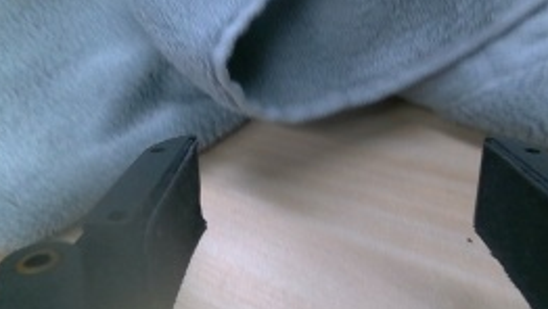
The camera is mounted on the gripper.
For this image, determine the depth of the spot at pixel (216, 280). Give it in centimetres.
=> 15.1 cm.
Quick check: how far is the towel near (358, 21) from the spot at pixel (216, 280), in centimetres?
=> 10.1 cm.
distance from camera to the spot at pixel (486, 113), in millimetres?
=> 156 mm.
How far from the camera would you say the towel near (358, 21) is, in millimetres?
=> 158 mm.
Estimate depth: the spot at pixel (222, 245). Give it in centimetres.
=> 15.9 cm.
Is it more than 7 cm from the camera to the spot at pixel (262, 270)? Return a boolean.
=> True
